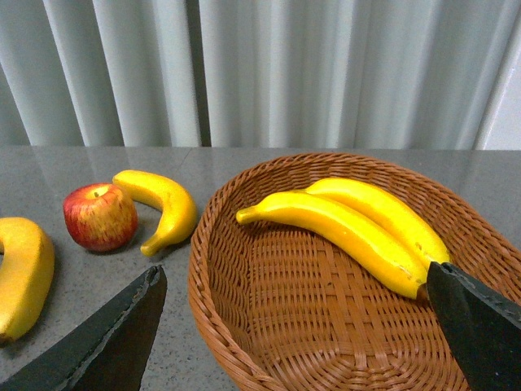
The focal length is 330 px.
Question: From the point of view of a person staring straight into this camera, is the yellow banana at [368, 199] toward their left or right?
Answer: left

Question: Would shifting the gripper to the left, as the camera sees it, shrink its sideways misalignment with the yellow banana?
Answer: no

